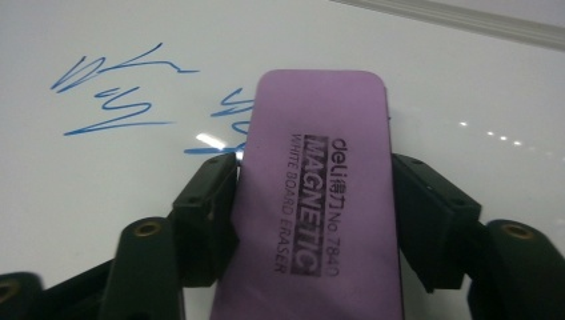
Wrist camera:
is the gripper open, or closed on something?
it's closed around a purple eraser.

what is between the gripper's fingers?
a purple eraser

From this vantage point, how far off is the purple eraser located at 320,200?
~8.2cm.

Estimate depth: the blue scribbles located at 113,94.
~15.9cm.

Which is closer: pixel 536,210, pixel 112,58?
Pixel 536,210.

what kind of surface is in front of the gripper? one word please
whiteboard

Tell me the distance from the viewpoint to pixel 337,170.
~8.5cm.

